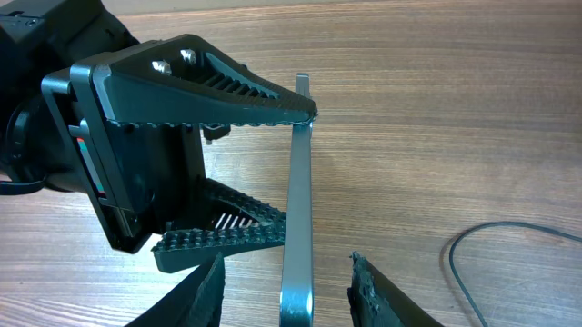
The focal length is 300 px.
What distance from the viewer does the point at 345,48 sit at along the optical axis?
0.474m

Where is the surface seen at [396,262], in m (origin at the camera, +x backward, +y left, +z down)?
(-0.359, -0.132, 0.122)

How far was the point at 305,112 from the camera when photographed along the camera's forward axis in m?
0.127

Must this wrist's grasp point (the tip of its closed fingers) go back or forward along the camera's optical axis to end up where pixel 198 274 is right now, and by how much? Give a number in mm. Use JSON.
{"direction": "back", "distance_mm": 18}

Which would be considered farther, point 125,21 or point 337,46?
point 125,21

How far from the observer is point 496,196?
0.369 meters

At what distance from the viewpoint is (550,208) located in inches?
14.02

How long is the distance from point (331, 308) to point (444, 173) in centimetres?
22.5

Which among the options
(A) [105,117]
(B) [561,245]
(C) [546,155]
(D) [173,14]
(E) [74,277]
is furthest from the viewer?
(D) [173,14]

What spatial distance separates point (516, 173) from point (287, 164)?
0.298 metres

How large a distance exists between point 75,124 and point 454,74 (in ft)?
1.545

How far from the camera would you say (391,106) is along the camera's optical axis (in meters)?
0.429

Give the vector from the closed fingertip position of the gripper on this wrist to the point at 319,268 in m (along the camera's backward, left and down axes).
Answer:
(-0.273, -0.040, 0.097)

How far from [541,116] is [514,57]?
3.89 inches

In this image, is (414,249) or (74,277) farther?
(74,277)

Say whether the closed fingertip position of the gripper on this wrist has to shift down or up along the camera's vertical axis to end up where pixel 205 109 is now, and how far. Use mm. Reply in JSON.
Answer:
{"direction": "up", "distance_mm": 56}

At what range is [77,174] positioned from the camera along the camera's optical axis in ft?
0.475

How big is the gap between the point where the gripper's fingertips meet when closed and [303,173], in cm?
3.3

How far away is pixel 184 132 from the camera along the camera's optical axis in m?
0.176

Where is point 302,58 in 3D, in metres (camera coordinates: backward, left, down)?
(-0.478, -0.023, -0.169)

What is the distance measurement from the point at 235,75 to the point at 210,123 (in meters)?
0.032

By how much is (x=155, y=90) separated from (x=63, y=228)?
1.467ft

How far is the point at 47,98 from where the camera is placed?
11.8cm

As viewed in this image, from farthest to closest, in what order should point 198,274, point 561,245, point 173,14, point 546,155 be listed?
1. point 173,14
2. point 546,155
3. point 561,245
4. point 198,274

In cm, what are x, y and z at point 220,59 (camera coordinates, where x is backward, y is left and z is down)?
(-14.4, 3.3, -5.0)

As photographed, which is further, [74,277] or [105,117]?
[74,277]

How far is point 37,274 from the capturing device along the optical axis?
1.359 feet
